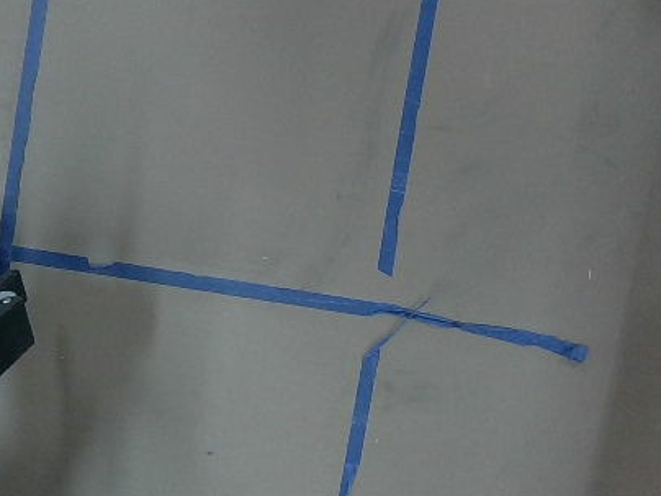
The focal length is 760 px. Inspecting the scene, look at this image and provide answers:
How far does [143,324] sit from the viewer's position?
484mm

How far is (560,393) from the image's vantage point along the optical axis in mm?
501

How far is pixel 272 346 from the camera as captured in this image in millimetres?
489

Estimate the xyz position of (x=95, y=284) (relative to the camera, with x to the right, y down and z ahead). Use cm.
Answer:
(-15.3, 2.3, 48.2)

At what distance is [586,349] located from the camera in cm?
50.0

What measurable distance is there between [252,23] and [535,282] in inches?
9.67

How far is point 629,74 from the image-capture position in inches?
19.75

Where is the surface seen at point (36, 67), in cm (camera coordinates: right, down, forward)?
(-18.8, -11.6, 47.8)

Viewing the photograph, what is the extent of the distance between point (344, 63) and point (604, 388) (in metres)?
0.27

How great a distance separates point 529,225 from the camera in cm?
49.9

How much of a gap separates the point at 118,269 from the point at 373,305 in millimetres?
167

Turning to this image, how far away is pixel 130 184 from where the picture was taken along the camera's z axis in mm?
483

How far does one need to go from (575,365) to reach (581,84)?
0.18m

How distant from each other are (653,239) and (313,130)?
0.752 feet

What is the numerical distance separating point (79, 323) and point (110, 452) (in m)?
0.09

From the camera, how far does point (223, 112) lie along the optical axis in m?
0.49

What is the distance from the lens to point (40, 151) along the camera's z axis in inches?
18.84

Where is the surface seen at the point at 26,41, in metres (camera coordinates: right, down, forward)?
(-0.194, -0.132, 0.477)
